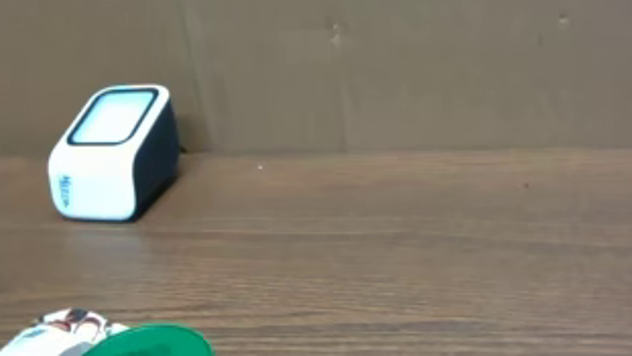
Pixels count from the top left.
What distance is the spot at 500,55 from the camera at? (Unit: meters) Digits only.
0.582

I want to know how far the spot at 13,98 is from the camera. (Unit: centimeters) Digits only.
74.4

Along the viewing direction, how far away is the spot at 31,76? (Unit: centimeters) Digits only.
72.5

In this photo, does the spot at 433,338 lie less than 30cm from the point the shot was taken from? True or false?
False

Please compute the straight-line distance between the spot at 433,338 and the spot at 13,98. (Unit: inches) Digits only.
22.9

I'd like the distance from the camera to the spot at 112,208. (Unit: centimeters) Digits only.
56.7

